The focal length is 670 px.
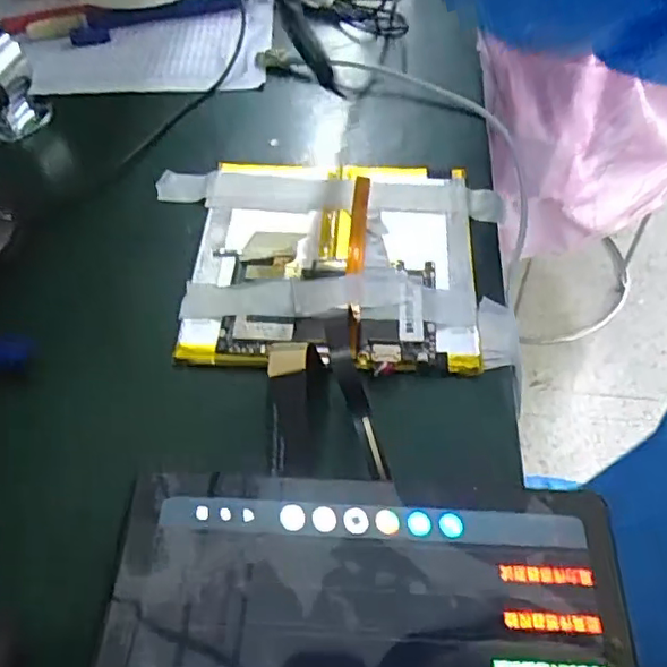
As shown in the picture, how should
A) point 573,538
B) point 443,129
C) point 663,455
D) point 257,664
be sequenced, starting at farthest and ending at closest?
point 443,129, point 663,455, point 573,538, point 257,664

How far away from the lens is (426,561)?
0.207 m

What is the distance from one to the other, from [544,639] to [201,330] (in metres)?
0.179

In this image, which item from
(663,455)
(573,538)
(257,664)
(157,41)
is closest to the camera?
(257,664)

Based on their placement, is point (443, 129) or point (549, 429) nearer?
point (443, 129)

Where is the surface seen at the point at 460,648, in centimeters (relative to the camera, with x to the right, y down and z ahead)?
(3.7, 9.1, 19.3)

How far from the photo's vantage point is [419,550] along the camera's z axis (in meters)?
0.209

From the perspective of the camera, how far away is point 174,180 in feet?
1.164

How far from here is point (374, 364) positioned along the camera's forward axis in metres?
0.280

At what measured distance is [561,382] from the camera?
3.731ft

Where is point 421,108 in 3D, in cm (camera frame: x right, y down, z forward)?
(5.1, -13.1, 39.0)

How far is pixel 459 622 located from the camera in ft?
0.649

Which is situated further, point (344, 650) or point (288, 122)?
point (288, 122)

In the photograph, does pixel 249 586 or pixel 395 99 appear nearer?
pixel 249 586

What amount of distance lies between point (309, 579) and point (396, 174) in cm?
21.6

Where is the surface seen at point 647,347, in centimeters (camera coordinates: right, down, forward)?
(55.8, 2.4, 118.6)

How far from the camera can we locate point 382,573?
206 mm

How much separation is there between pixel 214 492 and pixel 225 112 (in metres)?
0.245

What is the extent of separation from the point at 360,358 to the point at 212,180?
13.5cm

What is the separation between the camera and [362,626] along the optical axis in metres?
0.197

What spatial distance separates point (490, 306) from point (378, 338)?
0.055 m

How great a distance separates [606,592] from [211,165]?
272mm

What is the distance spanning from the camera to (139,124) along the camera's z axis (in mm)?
389
